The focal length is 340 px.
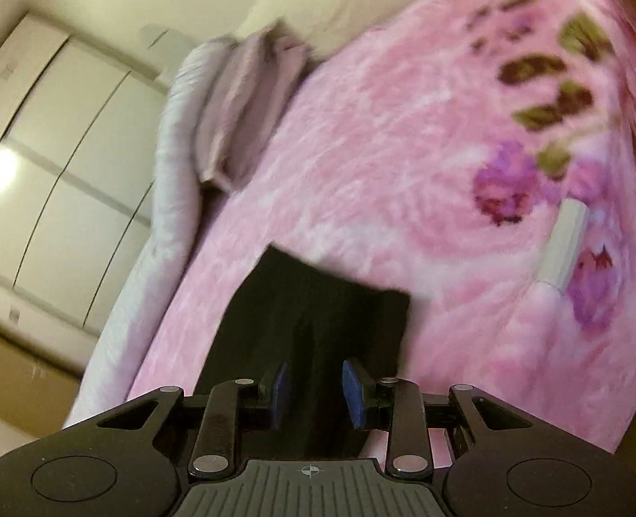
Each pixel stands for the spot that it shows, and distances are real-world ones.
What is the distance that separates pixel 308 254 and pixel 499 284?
219 mm

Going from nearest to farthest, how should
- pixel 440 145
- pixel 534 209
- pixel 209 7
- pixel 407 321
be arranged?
pixel 534 209 → pixel 407 321 → pixel 440 145 → pixel 209 7

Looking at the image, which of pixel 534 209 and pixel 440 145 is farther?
pixel 440 145

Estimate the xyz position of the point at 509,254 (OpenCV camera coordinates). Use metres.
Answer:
(0.104, -0.004, 0.164)

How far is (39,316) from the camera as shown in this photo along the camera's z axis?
5.654ft

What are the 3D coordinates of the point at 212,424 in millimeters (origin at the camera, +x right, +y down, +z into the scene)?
(-24, 38, 68)

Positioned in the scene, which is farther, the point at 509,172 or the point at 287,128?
the point at 287,128

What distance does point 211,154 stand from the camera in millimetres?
755

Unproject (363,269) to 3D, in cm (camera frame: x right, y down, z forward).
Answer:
(3.5, 0.8, 26.1)

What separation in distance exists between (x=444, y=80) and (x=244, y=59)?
2.094 ft

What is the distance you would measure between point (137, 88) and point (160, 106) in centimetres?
22.2

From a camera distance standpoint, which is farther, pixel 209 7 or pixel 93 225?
pixel 93 225

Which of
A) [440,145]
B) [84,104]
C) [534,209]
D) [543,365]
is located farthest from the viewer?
[84,104]

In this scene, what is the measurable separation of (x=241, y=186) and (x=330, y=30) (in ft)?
1.45

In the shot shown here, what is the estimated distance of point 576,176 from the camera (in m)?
0.14

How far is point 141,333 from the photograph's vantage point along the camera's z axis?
0.80m

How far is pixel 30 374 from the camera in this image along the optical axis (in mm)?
1590

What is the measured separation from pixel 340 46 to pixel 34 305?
2363 millimetres

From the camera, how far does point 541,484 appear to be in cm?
4.1

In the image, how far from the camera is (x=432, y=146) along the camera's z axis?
260mm

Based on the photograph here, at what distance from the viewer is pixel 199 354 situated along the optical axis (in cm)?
50.1

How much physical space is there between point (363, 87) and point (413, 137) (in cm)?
22.8

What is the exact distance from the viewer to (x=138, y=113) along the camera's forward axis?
1.85 meters
